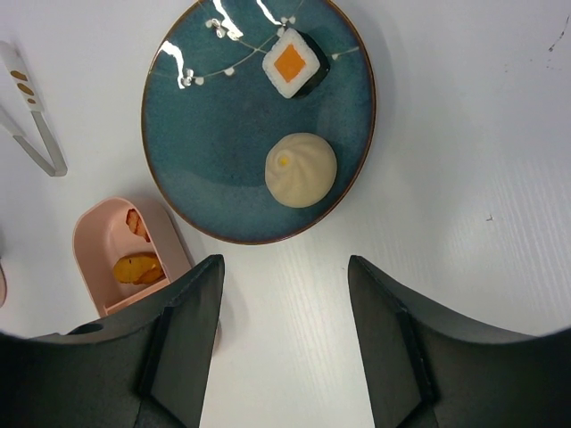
> Treating the picture as a map oriented with north at the top, which is further south: the orange-topped cube at (290,64) or the beige dumpling?
A. the orange-topped cube
B. the beige dumpling
B
> If you index the photo as a matrix with rows counted from the top, does the orange-topped cube at (290,64) sit in an earlier row than the beige dumpling?
A. yes
B. no
A
